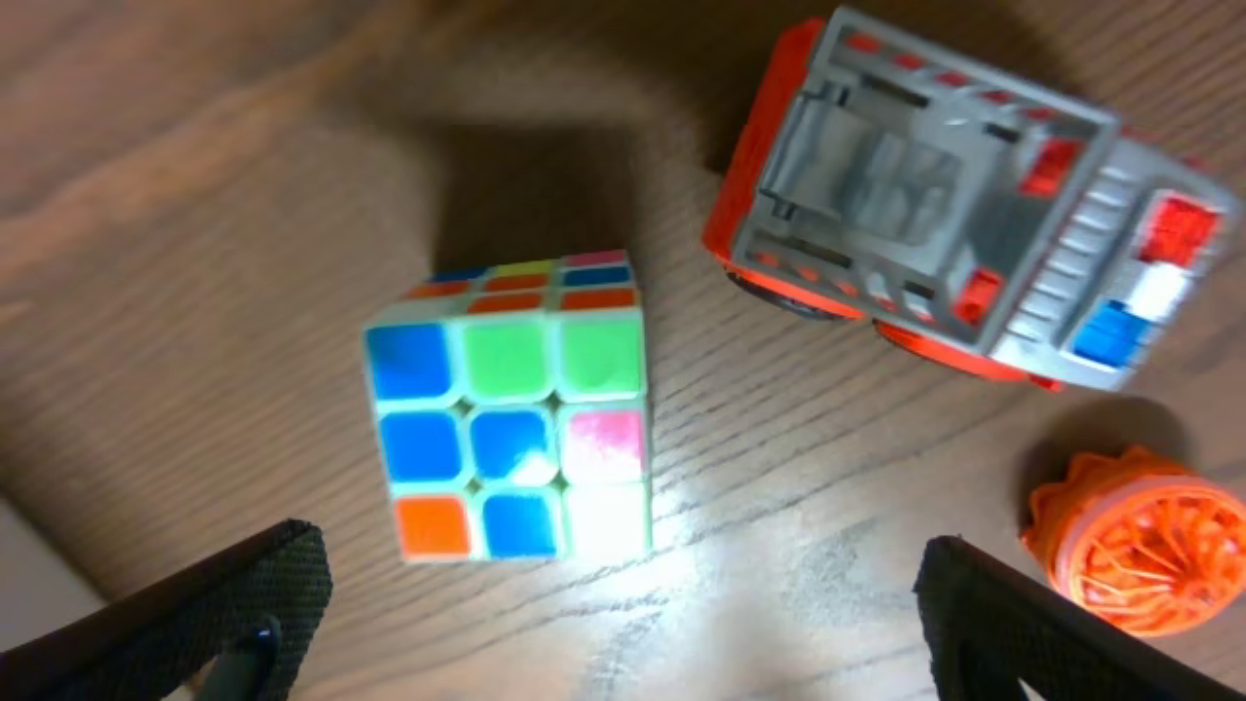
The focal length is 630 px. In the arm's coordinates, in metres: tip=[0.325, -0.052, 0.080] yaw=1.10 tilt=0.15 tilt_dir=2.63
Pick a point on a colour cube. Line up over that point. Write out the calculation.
Colour cube: pixel (503, 351)
Where the gripper would land: (616, 465)
Gap right in the image ≈ -0.023 m
Gap up in the image ≈ 0.024 m
Image right, in the arm's axes = (cos(yaw), sin(yaw)) = (cos(1.10), sin(1.10)) = (0.454, 0.891)
Image up, in the arm's axes = (-sin(yaw), cos(yaw)) = (-0.891, 0.454)
Move = gap right × image right + gap up × image up = -0.023 × (0.454, 0.891) + 0.024 × (-0.891, 0.454) = (-0.032, -0.010) m
Target = tip + move = (0.325, -0.052) + (-0.032, -0.010) = (0.293, -0.062) m
Distance to move = √((-0.032)² + (-0.010)²) = 0.034 m
Lined up to begin with (within 0.02 m)? 0.034 ≥ 0.02, so no
